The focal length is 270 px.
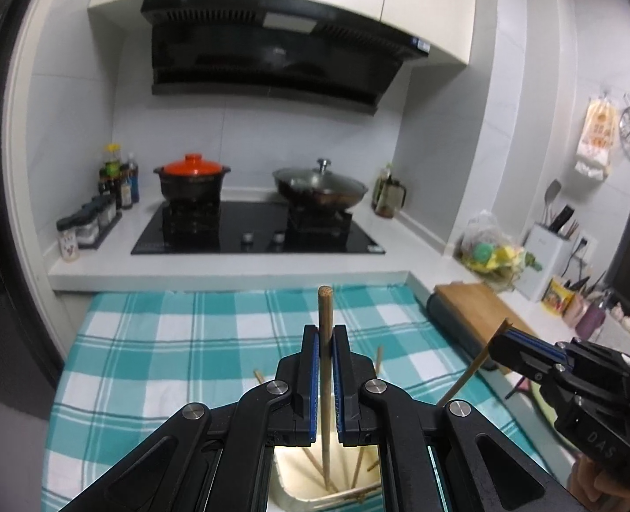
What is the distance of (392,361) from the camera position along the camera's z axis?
1.701 feet

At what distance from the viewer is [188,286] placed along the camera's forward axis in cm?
59.4

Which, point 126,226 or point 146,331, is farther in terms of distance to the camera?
point 126,226

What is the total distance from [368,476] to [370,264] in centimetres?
56.4

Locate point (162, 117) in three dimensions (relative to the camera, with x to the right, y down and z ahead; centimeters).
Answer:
(-60.1, -54.3, 84.4)

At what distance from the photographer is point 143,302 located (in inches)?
20.99

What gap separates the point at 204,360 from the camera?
448 mm

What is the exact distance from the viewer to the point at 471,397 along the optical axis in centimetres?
44.1

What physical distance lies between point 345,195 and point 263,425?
2.583 feet

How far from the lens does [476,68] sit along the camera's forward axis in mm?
659

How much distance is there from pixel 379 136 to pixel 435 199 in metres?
0.413

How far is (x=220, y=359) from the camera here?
1.504 ft

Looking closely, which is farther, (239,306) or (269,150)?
(269,150)

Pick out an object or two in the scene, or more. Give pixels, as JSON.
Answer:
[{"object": "cream box", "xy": [325, 499]}]

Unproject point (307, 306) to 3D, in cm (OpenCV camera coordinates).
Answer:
(-1.9, 11.9, 64.1)

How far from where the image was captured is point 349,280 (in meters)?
0.722

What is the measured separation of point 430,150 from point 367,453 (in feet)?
3.396
